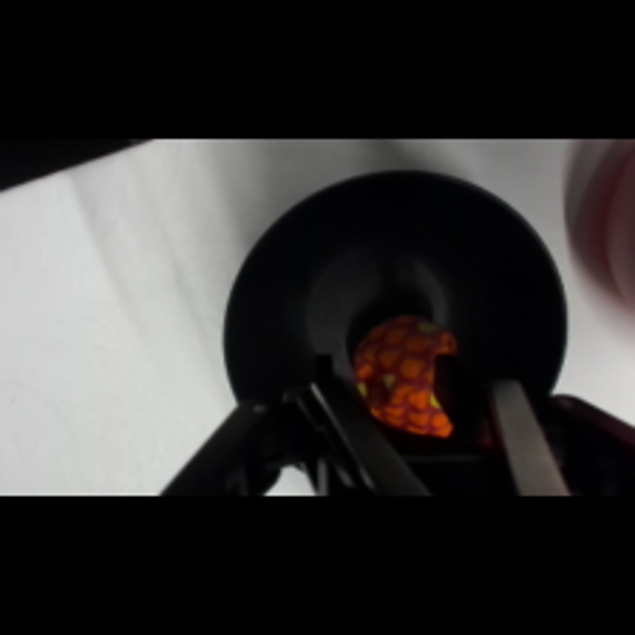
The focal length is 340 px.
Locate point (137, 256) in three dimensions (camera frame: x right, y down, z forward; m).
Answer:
(-0.121, -0.044, 0.228)

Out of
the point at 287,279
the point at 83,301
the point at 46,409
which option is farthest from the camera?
the point at 46,409

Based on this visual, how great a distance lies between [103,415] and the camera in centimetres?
25.8

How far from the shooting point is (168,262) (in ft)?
0.75

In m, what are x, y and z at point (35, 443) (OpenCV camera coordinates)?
(-0.219, 0.094, 0.265)

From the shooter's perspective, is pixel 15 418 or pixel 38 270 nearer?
pixel 38 270

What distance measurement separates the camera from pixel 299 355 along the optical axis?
0.23 metres

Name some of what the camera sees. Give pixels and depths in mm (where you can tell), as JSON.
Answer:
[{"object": "bumpy orange-red ball", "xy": [403, 375]}, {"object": "black bowl", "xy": [284, 299], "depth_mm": 220}]

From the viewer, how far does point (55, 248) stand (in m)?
0.23

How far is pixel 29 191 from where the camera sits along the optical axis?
220 millimetres

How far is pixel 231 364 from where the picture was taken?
0.18 meters

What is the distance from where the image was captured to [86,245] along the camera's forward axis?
22.7 cm

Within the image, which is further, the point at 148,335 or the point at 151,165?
the point at 148,335

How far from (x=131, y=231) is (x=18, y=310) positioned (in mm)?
102

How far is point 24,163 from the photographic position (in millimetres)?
213

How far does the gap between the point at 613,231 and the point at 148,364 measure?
1.004ft

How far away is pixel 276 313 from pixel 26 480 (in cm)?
25.1

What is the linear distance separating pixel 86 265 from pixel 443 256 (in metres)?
0.24
